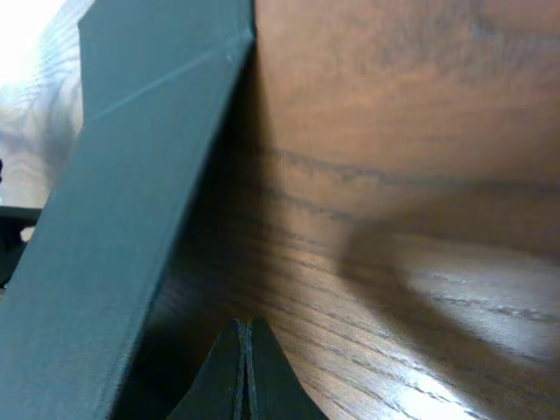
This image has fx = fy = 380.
the camera and the spot at pixel column 477, row 182 less than 10 centimetres apart?
a) Yes
b) No
=> a)
From where this photo was taken, how far away is the spot at pixel column 315, row 165?
a) 11.3 centimetres
b) 5.4 centimetres
=> a)
Which is closer: the spot at pixel column 50, row 233, the spot at pixel column 485, row 288?
a) the spot at pixel column 485, row 288
b) the spot at pixel column 50, row 233
=> a)
How far would I have to move to get from the spot at pixel column 315, row 165 to the spot at pixel column 477, row 182 in a straight line?
a) 2.7 centimetres
b) 4.4 centimetres
c) 1.6 centimetres
d) 1.0 centimetres
=> b)
